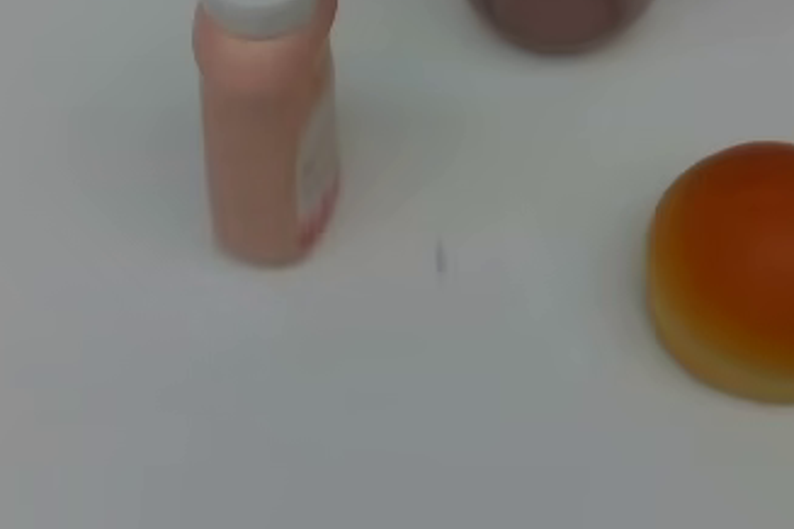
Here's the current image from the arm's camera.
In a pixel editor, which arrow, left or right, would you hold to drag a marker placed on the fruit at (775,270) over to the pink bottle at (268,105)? left
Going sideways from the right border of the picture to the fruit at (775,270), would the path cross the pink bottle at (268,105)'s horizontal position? no
